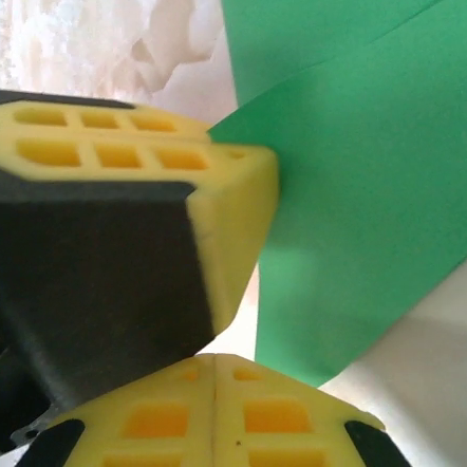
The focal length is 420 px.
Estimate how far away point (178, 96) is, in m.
0.130
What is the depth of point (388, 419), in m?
0.088
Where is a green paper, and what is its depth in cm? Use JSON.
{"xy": [412, 139], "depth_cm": 7.4}
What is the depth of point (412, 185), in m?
0.075
